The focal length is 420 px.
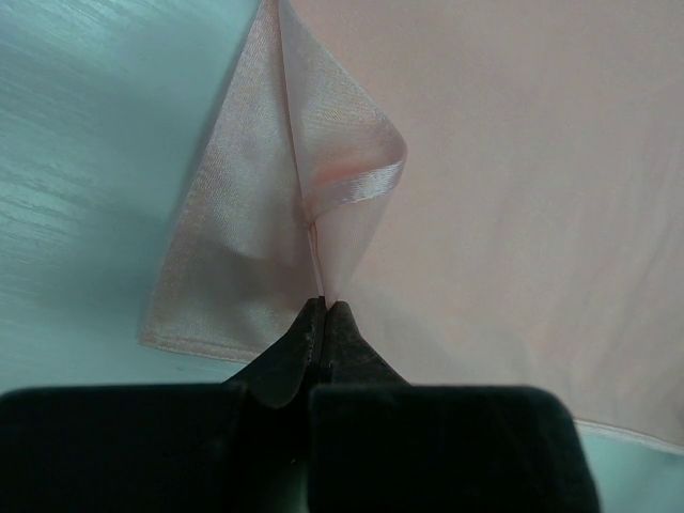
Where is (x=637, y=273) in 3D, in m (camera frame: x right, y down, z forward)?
(0.176, 0.006, 0.250)

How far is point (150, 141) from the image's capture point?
0.12 metres

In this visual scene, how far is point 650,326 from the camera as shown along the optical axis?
11.06 inches

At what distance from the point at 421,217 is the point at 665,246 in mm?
181

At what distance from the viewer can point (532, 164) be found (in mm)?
184

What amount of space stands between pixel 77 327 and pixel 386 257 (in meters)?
0.11

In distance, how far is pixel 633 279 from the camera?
251mm

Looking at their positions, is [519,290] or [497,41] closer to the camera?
[497,41]

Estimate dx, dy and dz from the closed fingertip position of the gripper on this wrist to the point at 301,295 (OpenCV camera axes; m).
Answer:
(-0.011, -0.003, 0.015)

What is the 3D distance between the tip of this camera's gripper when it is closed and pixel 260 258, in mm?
30

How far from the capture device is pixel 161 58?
116 mm

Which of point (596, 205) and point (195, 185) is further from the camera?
point (596, 205)

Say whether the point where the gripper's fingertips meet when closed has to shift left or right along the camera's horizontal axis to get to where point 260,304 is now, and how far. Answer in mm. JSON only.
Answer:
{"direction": "left", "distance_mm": 26}

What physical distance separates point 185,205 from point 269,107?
41mm

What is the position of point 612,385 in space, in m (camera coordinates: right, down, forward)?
(0.190, 0.087, 0.294)

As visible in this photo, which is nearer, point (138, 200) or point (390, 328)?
point (138, 200)

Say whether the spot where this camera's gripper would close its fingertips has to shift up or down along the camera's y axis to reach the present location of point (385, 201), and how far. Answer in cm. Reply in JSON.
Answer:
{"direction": "up", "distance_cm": 4.0}

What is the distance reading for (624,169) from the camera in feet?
0.69

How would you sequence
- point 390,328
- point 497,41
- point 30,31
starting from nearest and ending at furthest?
point 30,31 < point 497,41 < point 390,328

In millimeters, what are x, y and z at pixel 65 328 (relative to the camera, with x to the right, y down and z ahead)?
(-90, 21, 134)

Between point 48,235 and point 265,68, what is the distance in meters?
0.08

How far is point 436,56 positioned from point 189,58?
0.08 m

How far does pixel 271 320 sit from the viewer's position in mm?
162

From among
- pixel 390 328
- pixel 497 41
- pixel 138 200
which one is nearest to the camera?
pixel 138 200

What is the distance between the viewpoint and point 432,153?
16.2cm

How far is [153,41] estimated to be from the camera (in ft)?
0.37

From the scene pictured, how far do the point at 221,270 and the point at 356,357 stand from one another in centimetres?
7.3
